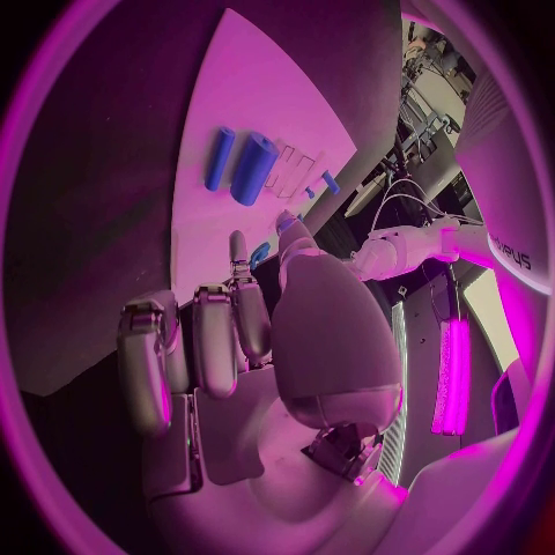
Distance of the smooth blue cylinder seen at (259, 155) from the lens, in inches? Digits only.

5.0

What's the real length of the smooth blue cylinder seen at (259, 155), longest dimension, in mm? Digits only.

61

